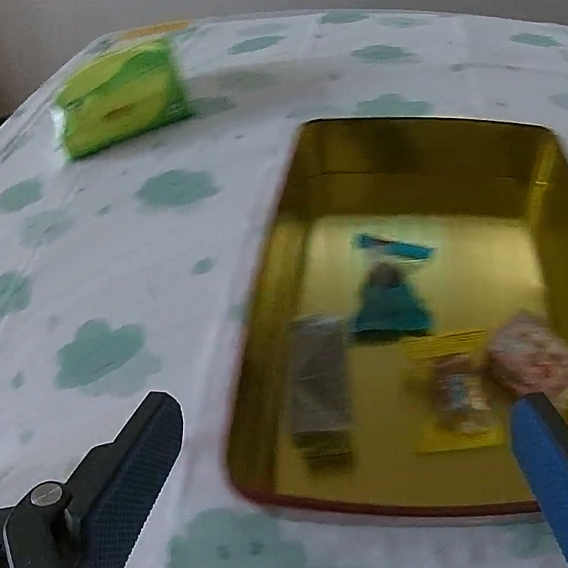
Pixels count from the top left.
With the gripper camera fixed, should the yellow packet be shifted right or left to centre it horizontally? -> left
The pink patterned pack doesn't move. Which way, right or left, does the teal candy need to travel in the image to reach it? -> right
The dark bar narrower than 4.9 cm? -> yes
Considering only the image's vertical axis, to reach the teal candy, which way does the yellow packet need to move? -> up
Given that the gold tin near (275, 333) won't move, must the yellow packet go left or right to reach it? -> left
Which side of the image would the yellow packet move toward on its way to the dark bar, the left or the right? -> left
